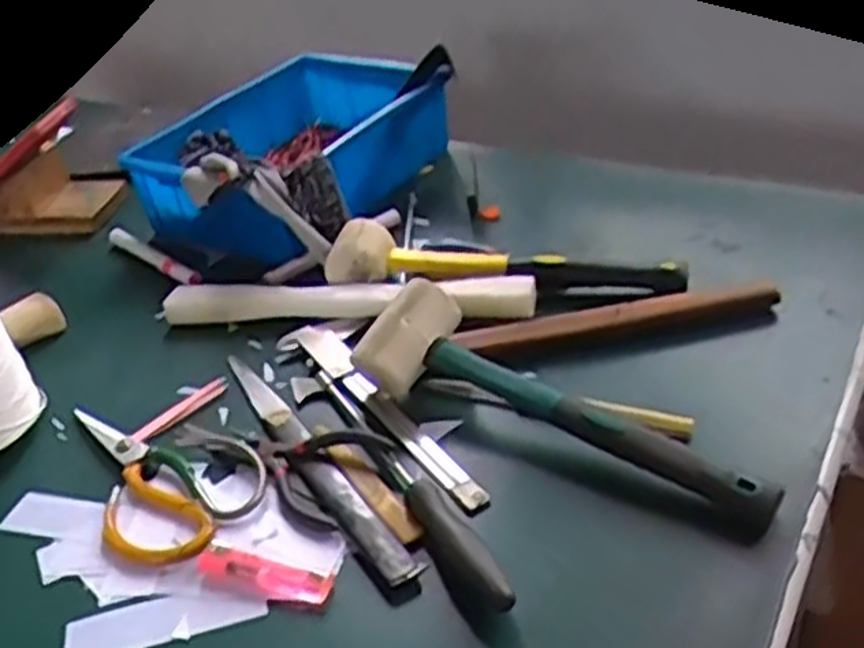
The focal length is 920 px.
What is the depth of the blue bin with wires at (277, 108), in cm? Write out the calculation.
Edges: (149, 225), (454, 69)
Real size ≈ 33.8 cm
Size in the image = √((454 - 149)² + (225 - 69)²) = 343 px
Depth = focal length × real size / size in the image = 920 × 33.8 / 343 = 90.7 cm
